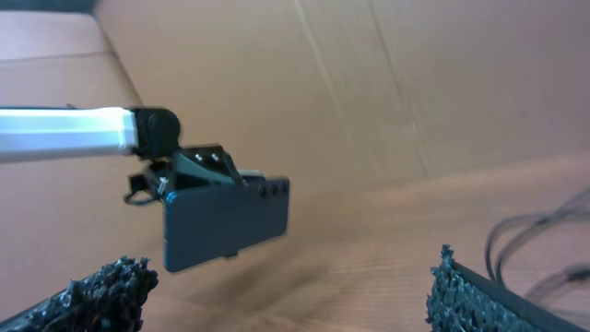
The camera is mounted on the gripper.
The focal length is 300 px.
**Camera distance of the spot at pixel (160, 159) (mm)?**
414 millimeters

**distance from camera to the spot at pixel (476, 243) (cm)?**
39.5 centimeters

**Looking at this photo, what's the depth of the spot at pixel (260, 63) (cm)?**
71.7 centimeters

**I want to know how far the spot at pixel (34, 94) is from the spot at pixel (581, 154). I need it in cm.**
125.7 centimeters

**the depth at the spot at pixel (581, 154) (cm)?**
47.4 centimeters

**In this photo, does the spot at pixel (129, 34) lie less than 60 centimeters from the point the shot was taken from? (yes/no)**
no

